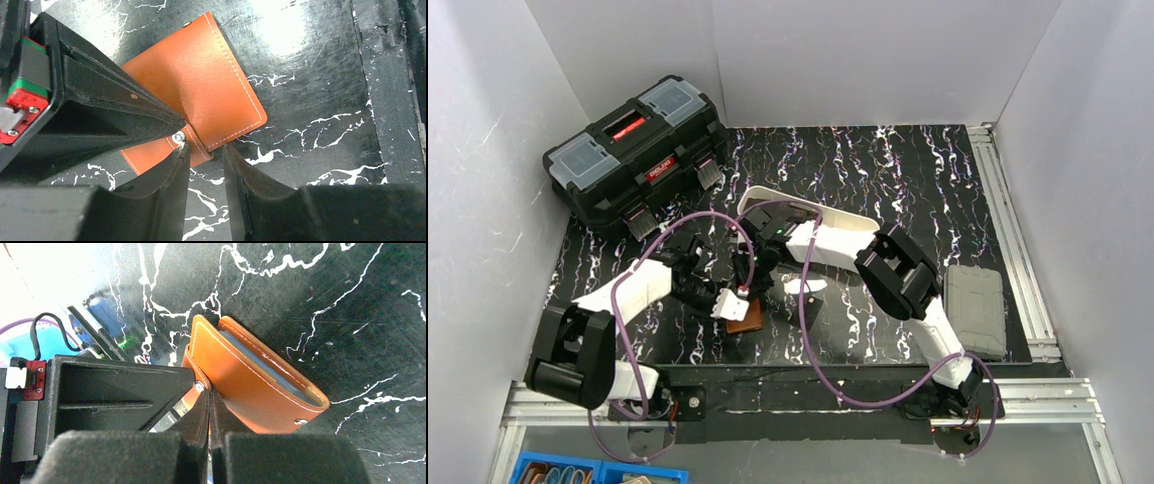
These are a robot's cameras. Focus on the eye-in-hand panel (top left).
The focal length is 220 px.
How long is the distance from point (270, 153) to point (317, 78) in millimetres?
60

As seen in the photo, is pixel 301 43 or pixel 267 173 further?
pixel 267 173

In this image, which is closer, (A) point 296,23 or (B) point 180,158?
(B) point 180,158

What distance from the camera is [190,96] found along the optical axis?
0.464 ft

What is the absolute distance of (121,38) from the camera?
0.501ft

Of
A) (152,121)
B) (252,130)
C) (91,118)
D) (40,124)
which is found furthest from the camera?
(252,130)

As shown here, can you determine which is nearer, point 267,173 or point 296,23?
point 296,23

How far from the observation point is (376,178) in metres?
0.151

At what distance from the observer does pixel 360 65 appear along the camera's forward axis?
0.444 ft

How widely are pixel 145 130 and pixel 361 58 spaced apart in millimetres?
140

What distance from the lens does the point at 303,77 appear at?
0.142m

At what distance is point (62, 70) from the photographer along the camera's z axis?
0.244 ft

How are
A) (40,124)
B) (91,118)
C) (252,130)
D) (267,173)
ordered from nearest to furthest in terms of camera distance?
(40,124) → (91,118) → (252,130) → (267,173)

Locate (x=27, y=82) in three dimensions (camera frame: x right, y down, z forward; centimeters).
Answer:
(-4.9, -1.1, 5.8)

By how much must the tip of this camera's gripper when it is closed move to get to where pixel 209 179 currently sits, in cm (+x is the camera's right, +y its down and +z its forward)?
(0.2, 2.7, 2.0)

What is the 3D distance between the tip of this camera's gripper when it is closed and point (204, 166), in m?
0.025

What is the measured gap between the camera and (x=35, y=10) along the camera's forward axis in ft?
0.514

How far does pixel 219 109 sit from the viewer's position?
14.1 cm

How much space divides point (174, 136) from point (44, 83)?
91 millimetres

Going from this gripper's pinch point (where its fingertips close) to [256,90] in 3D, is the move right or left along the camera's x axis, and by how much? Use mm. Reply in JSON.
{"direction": "right", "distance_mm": 35}

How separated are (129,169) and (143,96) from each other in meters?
0.087

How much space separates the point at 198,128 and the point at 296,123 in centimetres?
6.8

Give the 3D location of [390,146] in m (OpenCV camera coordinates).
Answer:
(0.130, 0.017, 0.154)

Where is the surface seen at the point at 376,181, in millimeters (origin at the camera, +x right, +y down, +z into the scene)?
(118, 42, 151)

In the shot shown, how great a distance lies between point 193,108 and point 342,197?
11.7cm

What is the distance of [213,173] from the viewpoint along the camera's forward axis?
168 mm

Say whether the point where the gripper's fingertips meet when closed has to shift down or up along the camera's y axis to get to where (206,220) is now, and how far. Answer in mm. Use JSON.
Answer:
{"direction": "down", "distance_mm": 63}
